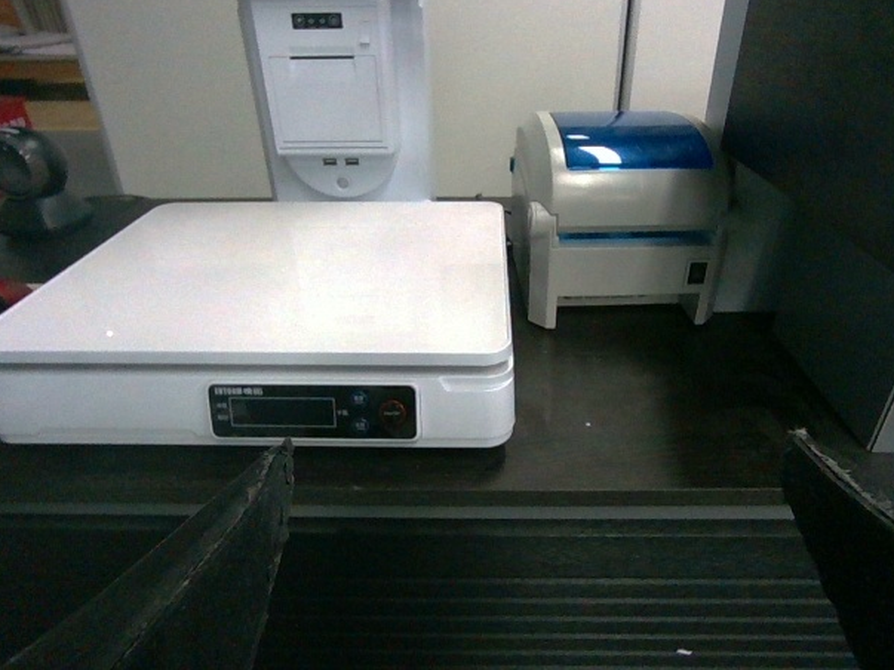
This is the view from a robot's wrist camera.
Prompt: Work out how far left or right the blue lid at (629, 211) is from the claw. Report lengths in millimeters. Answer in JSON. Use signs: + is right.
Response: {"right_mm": 111}

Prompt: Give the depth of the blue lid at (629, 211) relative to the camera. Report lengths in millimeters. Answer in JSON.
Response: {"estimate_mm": 502}

